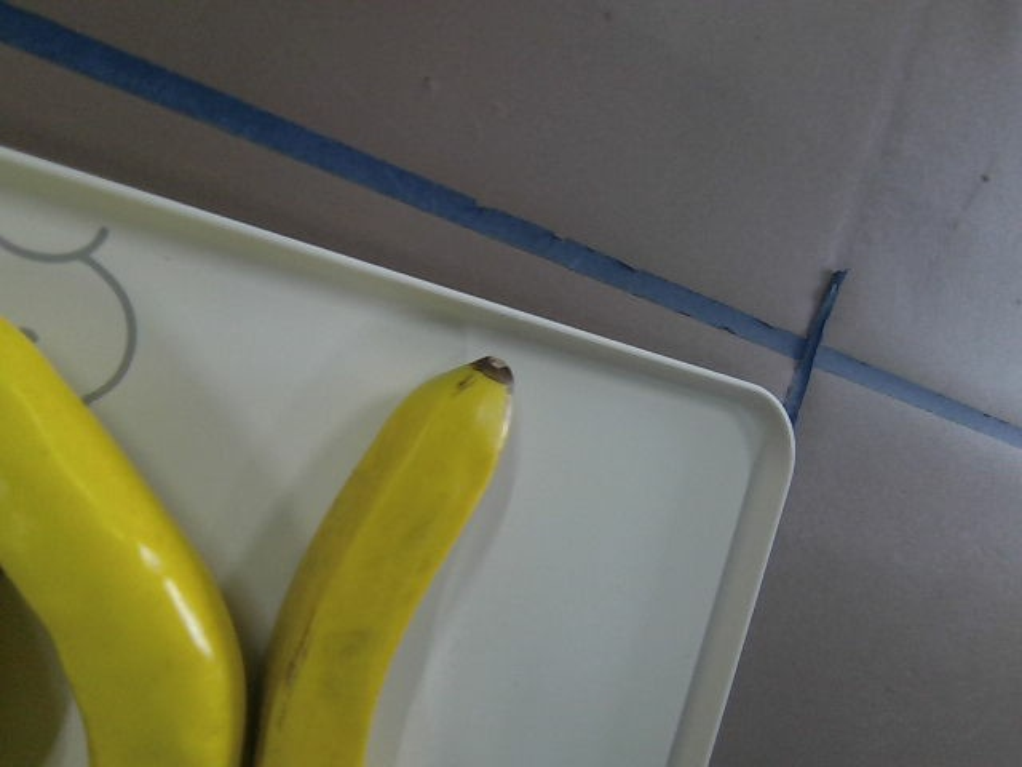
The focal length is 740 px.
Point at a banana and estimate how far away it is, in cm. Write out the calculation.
Pixel: (409, 496)
Edge pixels: (314, 534), (426, 585)
Span in pixels = √((426 − 314)² + (585 − 534)²) = 123 px
Actual span ≈ 3.9 cm
Distance = focal length × actual span / span in pixels = 740 × 3.9 / 123 = 23.5 cm
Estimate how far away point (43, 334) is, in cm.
19.8
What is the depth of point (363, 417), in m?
0.239
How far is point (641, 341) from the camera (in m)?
0.284
